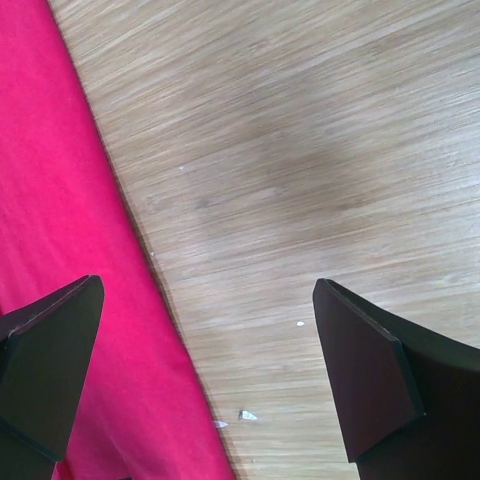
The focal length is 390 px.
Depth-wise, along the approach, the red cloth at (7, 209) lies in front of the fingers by 4.6 inches.
